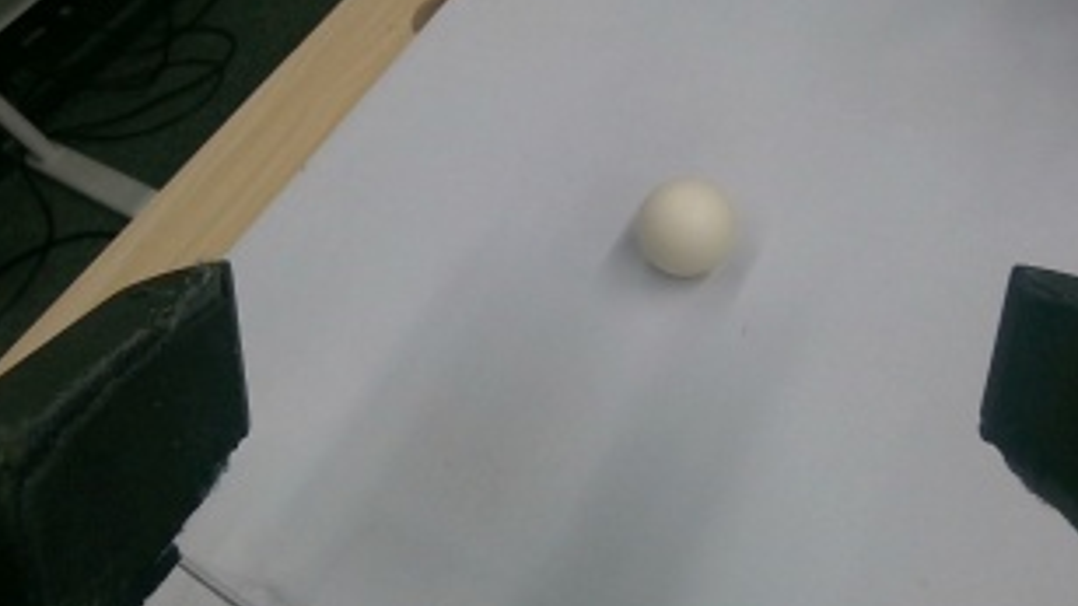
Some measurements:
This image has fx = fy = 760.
**Question:** i need the depth for the white ball
In mm, please.
**Answer:** About 300 mm from the camera.

**Question:** Let's figure out how wide the white ball is. In mm, please.
**Answer:** The white ball: about 39 mm.

